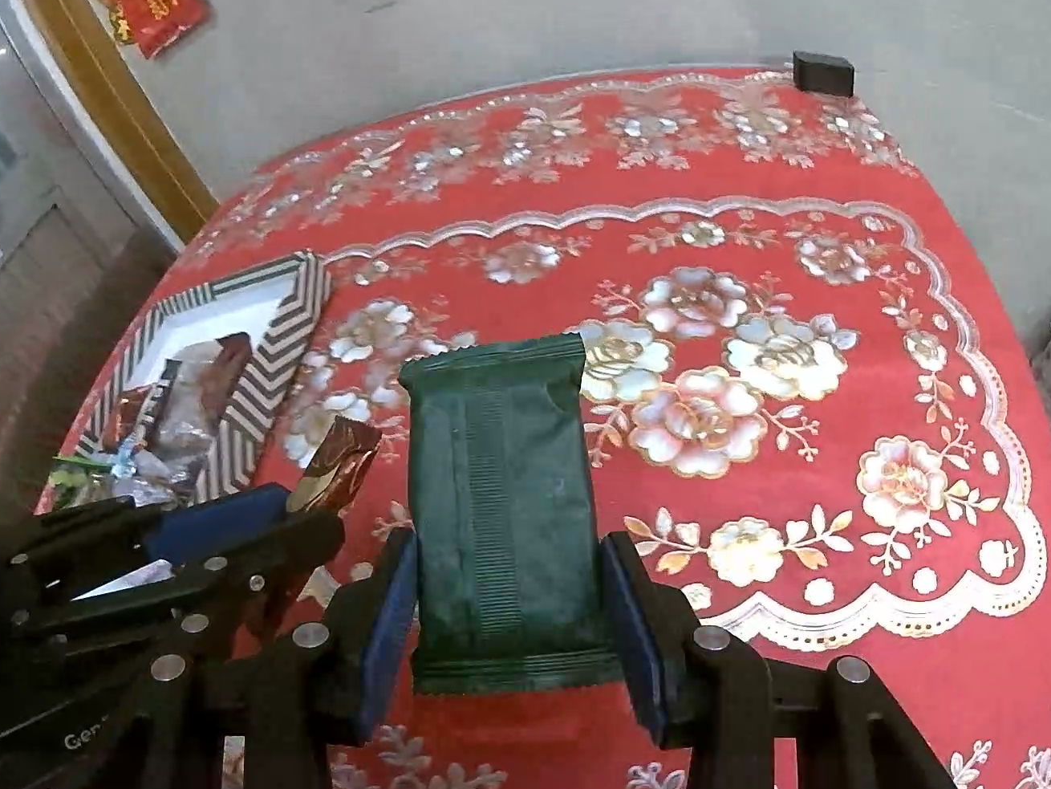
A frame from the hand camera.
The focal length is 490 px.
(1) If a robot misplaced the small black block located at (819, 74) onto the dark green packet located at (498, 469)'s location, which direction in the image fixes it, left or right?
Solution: right
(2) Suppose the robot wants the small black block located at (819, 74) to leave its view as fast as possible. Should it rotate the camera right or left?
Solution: left
